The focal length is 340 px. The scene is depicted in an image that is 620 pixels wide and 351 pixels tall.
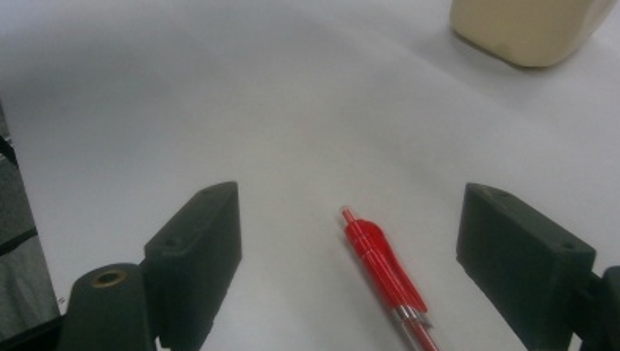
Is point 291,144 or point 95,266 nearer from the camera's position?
point 95,266

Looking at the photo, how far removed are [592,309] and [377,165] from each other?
13.6cm

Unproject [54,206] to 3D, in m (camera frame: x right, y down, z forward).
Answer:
(-0.142, 0.017, 0.193)

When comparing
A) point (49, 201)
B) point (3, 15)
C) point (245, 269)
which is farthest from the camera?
point (3, 15)

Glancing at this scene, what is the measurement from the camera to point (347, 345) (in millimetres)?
142

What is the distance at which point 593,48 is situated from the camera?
0.238m

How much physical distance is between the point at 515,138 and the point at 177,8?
0.934 ft

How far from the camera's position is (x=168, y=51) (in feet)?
0.876

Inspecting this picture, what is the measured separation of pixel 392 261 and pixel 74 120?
22.1 cm

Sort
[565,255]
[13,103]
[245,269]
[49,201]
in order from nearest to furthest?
[565,255] → [245,269] → [49,201] → [13,103]

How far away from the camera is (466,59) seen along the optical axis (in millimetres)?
240

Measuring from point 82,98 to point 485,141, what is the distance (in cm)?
26.7

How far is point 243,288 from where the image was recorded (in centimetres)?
15.9

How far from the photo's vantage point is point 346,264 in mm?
162

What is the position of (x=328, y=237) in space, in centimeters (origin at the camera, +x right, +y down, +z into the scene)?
(1.0, 3.1, 17.0)

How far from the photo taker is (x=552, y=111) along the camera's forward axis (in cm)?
20.7

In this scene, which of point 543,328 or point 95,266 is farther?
point 95,266

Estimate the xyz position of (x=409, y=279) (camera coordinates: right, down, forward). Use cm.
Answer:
(4.6, 4.7, 15.5)

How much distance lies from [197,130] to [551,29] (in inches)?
8.69

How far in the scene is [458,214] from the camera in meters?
0.172

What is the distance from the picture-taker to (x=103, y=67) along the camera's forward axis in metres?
0.261

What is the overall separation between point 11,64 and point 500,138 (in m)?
0.355

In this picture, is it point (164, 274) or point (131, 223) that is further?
point (131, 223)
